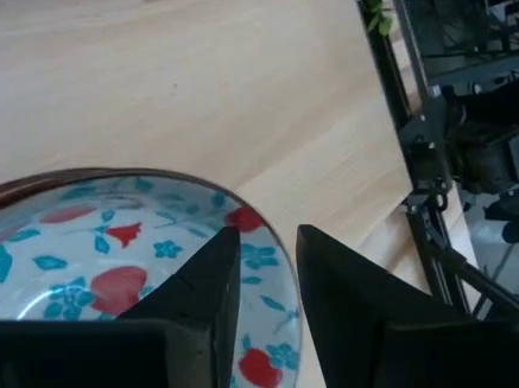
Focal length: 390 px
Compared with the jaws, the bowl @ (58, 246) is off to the left.
